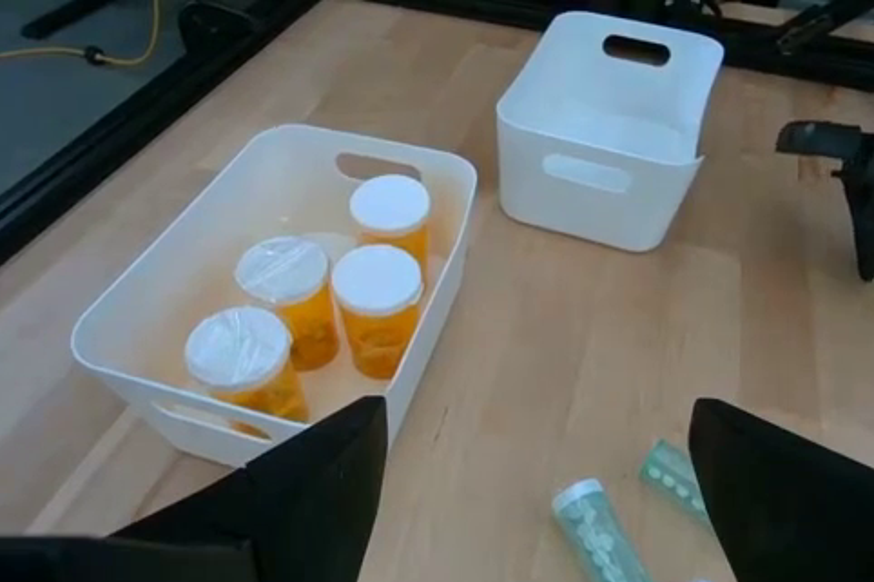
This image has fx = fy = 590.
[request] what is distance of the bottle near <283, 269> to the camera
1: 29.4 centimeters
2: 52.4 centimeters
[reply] 1
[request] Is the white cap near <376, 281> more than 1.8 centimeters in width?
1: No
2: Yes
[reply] 2
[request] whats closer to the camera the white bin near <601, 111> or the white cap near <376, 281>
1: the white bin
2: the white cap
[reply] 2
